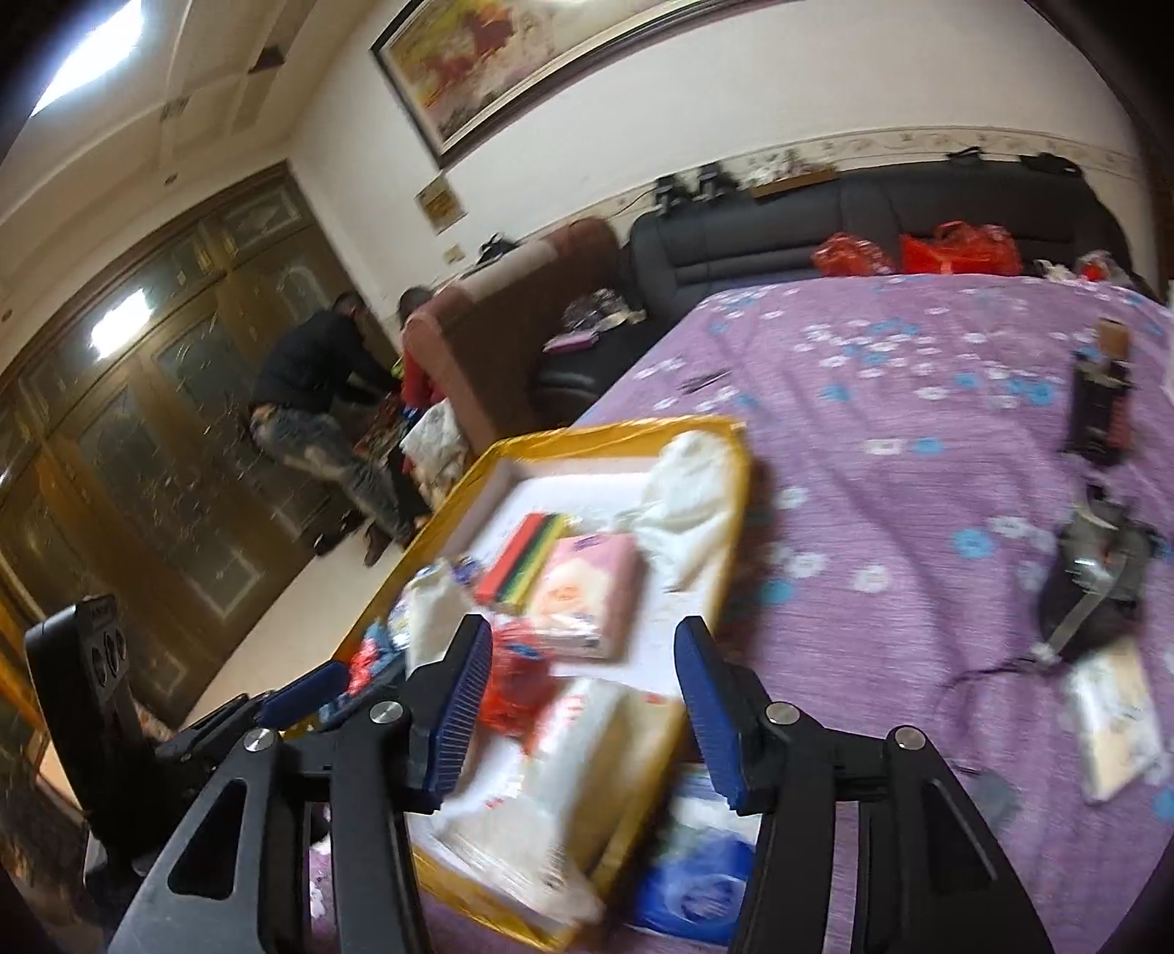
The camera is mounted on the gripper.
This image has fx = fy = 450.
### To grasp the pink tissue pack @ (588, 584), what opening width is needed in m? Roughly is fine.
0.06 metres

### The blue pack @ (687, 886) — depth in m? Roughly is fine.
0.12 metres

### Which is farther from the spot the photo was taken from, the pink tissue pack @ (588, 584) or the plastic-wrapped white pack @ (532, 842)?
the pink tissue pack

